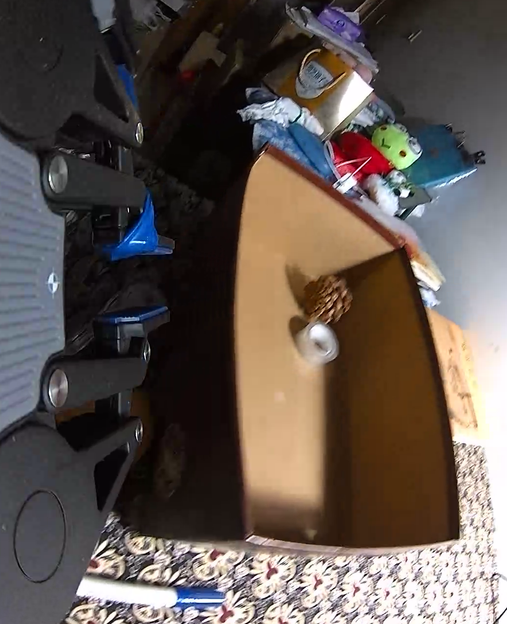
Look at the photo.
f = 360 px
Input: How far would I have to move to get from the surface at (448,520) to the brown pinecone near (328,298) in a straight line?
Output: 231 mm.
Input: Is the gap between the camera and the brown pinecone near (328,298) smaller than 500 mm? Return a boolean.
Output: True
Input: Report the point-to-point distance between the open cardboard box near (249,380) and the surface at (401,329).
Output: 159 mm.
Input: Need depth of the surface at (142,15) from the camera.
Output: 1336 mm.
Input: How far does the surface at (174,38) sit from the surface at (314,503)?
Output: 2411 mm.
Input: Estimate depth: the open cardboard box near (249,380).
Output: 292 mm.
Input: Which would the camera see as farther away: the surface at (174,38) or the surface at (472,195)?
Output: The surface at (174,38).
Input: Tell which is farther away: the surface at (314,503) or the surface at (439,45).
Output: The surface at (439,45).
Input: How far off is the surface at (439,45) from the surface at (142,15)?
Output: 1435 mm.
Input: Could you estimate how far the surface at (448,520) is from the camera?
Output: 205 mm.
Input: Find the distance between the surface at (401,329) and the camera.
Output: 336 mm.
